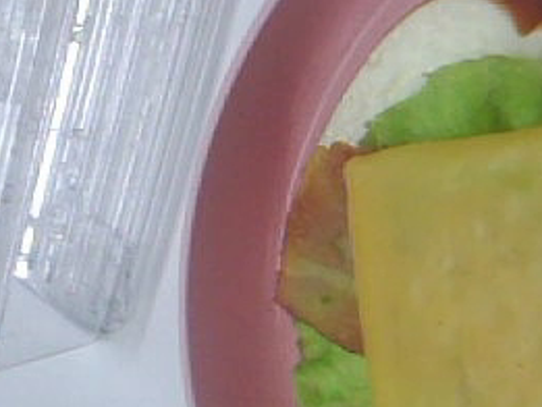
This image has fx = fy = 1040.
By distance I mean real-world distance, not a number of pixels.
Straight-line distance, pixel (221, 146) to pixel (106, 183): 0.086 meters.
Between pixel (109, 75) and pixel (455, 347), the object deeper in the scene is pixel (109, 75).
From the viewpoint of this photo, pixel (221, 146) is 0.255 meters away.
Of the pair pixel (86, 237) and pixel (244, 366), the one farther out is pixel (86, 237).
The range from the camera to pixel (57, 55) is 0.347 meters.
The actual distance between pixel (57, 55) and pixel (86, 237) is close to 0.060 meters.
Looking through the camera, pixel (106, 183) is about 0.332 meters away.
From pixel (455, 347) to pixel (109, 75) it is 0.164 meters.
